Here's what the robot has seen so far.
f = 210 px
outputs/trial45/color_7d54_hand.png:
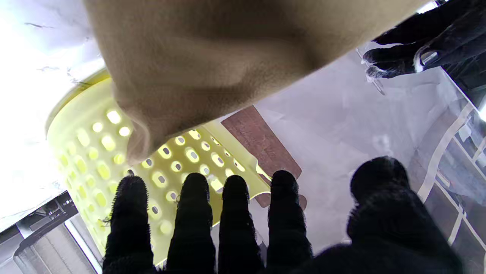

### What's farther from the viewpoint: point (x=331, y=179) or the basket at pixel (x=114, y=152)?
point (x=331, y=179)

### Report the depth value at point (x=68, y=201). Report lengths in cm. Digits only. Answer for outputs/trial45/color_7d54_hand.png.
37.8

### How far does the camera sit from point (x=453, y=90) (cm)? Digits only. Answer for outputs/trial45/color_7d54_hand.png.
91.5

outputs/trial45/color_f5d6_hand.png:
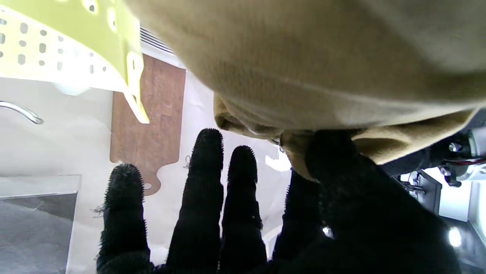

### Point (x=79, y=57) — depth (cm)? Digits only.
25.3

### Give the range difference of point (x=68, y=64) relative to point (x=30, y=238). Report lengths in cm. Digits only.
-6.1

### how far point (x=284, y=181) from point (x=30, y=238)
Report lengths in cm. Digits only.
82.1

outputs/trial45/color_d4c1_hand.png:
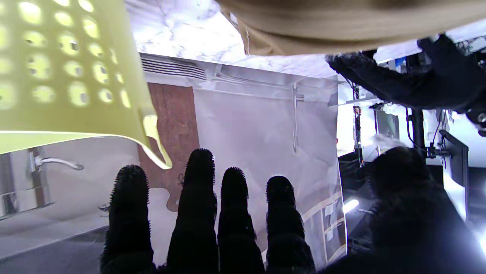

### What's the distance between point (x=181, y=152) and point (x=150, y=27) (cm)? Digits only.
28.0

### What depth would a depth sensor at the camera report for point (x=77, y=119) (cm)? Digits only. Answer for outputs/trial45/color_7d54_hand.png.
18.6

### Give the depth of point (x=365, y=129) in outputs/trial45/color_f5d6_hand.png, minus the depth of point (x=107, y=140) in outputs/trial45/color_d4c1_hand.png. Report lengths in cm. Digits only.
-33.3

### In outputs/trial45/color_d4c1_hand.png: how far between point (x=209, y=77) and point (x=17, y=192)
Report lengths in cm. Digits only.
46.3

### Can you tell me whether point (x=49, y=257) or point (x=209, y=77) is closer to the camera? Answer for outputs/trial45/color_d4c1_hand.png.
point (x=49, y=257)

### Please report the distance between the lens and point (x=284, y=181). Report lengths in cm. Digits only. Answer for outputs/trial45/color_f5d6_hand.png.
93.7

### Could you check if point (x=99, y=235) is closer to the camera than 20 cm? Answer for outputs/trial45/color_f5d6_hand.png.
No.

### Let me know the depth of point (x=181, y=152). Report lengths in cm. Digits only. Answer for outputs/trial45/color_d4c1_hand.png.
51.6

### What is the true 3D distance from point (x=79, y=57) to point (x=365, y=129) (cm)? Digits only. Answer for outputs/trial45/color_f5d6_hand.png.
31.5

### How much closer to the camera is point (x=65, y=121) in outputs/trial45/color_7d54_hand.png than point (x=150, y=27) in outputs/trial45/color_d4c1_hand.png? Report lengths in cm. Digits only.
14.9

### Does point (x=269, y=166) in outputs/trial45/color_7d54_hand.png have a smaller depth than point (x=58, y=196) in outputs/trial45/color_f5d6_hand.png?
No.

